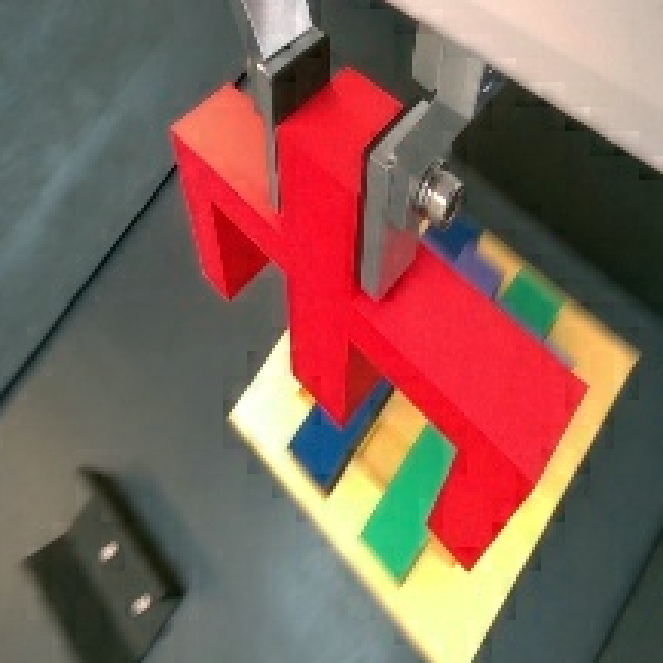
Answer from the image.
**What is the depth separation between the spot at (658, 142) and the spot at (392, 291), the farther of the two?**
Relative to the camera, the spot at (392, 291) is deeper than the spot at (658, 142) by 8.6cm.

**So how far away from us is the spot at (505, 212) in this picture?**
From the lens, the spot at (505, 212) is about 47.4cm away.

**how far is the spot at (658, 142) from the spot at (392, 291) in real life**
The spot at (658, 142) lies at a distance from the spot at (392, 291) of about 9.0cm.

